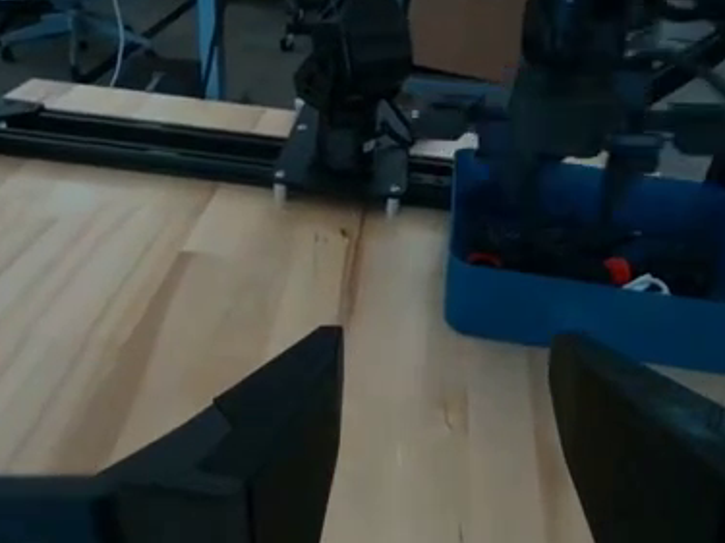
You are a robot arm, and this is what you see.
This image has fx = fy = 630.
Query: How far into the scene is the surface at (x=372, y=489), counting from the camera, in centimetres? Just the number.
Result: 35.5
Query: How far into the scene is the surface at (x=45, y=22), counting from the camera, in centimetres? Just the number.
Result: 311.3
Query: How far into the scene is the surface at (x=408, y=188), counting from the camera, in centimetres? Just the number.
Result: 60.0
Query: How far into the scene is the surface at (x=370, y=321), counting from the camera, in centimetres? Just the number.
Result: 46.8
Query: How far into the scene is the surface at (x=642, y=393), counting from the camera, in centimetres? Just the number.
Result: 7.8
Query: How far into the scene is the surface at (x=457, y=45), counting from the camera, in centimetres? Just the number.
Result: 208.9
